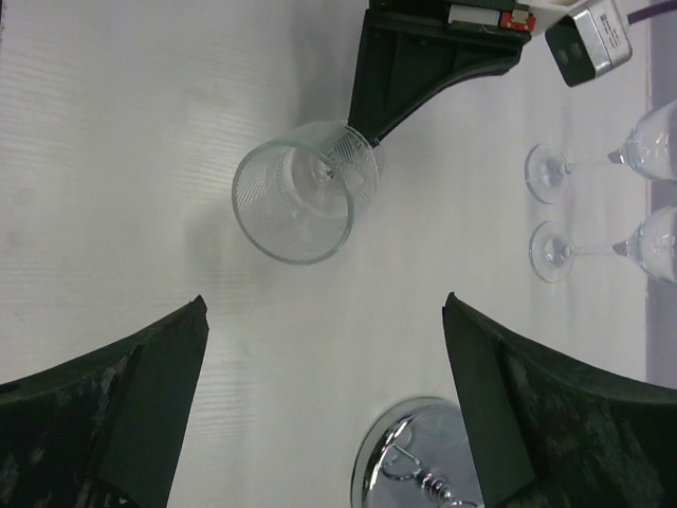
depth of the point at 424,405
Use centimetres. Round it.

It's roughly 39 cm from the lens.

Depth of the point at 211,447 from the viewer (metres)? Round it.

Maybe 0.31 m.

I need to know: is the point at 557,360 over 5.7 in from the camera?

Nope.

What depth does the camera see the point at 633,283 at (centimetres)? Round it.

It's about 54 cm away.

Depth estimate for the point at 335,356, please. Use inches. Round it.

14 in or so.

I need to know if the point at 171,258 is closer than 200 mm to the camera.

Nope.

